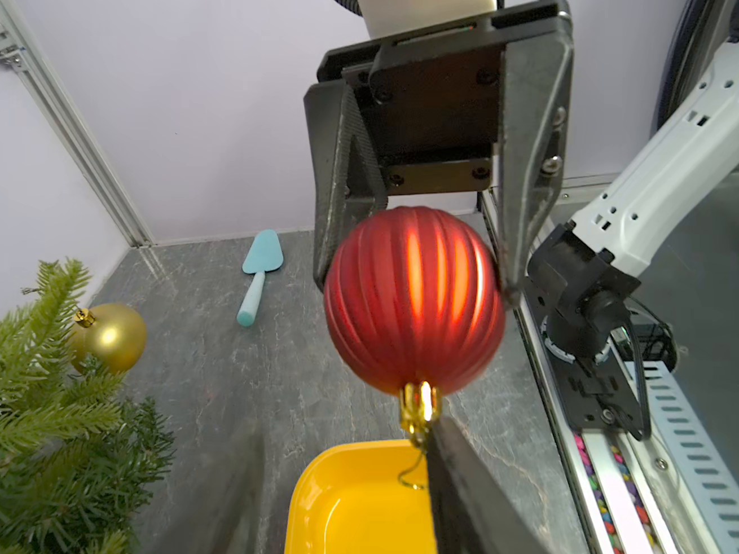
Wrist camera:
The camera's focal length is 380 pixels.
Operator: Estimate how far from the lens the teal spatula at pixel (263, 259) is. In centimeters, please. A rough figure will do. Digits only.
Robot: 67
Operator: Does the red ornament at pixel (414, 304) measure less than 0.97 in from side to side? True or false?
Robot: false
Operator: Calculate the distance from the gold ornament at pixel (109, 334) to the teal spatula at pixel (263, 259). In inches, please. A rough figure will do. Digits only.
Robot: 14
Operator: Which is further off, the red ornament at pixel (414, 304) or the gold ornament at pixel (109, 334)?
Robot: gold ornament
